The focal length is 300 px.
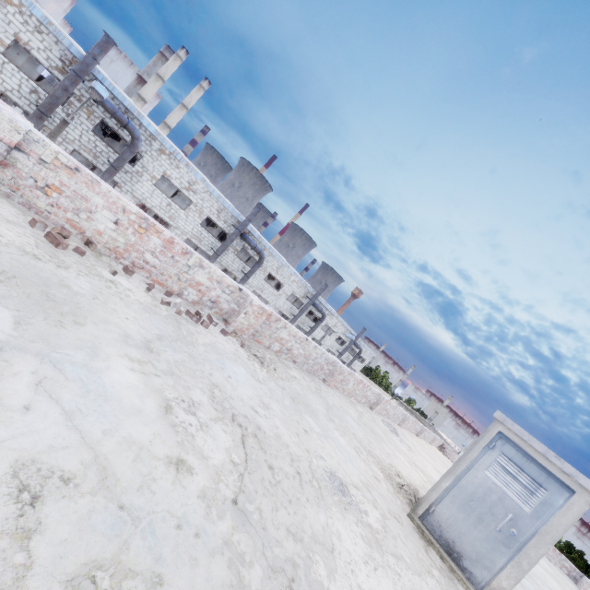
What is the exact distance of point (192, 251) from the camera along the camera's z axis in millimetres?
4961

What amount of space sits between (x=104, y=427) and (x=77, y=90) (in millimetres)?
22733

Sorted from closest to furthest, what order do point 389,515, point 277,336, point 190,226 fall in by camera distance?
point 389,515, point 277,336, point 190,226

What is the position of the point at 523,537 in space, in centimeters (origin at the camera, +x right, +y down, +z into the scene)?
(322, 343, 416)

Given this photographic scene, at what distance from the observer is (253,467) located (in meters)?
2.76

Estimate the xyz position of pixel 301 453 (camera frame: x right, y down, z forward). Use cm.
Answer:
(9, 205, 383)

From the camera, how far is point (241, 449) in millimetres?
2861

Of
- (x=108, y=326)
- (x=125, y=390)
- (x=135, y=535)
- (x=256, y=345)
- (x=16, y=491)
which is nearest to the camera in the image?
(x=16, y=491)

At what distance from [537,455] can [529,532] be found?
103cm

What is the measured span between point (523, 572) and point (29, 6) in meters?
26.4

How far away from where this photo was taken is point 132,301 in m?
3.68

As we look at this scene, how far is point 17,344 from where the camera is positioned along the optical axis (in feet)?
6.25

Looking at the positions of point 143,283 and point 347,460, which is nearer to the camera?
point 143,283

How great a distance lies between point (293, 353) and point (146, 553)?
21.0 feet

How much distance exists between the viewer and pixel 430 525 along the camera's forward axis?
4.73 metres

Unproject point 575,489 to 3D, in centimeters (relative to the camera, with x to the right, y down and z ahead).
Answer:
(391, 271, 411)

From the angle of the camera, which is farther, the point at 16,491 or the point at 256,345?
the point at 256,345

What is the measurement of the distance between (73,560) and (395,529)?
13.9 ft

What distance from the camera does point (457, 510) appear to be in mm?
4652

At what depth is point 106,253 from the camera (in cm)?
428

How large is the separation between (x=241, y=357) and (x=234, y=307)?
1.24 meters

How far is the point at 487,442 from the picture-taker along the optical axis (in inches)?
191

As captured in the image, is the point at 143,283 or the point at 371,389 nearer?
the point at 143,283
